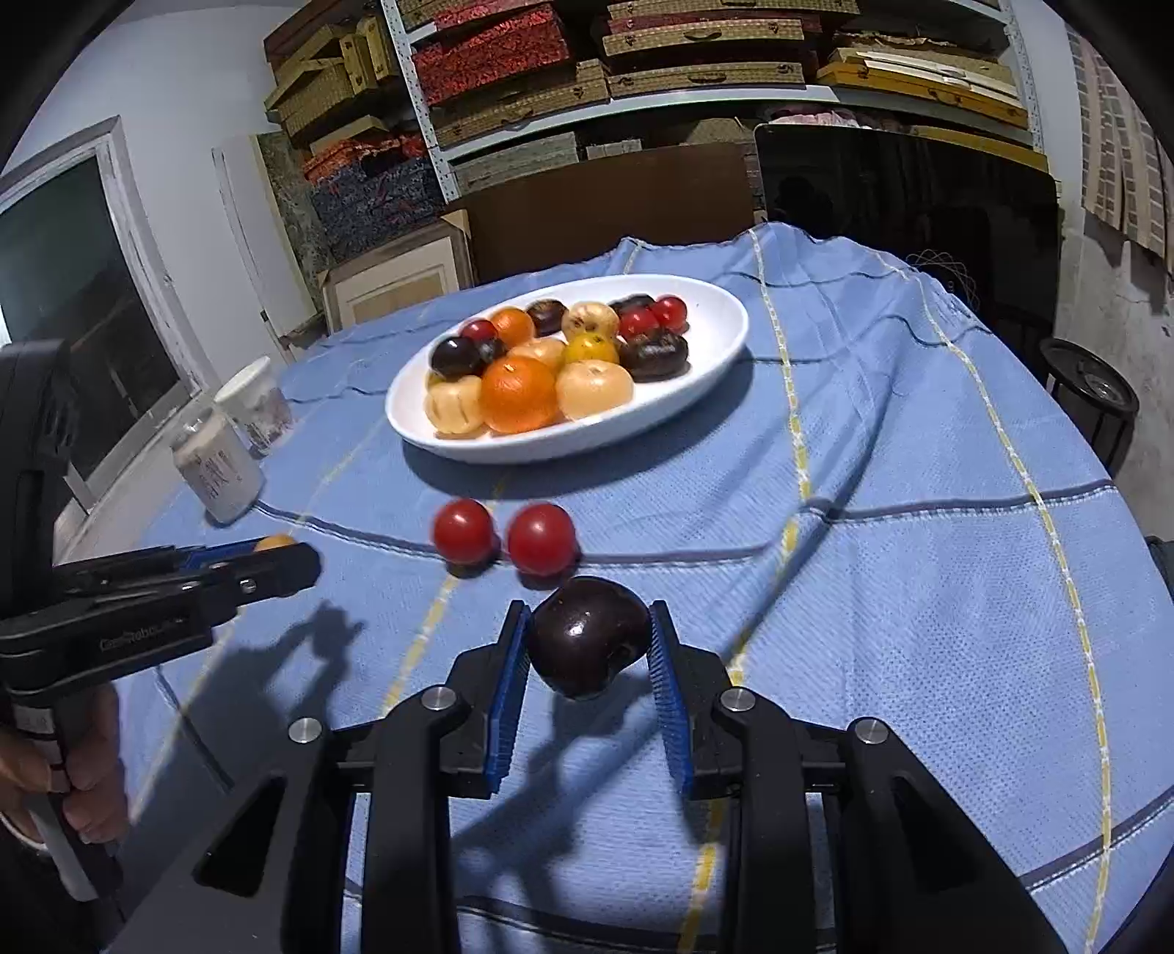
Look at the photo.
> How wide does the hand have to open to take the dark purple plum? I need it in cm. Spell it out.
three centimetres
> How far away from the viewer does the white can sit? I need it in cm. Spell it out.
twenty-eight centimetres
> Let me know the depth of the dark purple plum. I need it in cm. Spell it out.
ten centimetres
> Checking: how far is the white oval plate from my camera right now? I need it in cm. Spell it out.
twenty-nine centimetres
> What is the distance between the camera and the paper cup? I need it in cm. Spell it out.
thirty-four centimetres
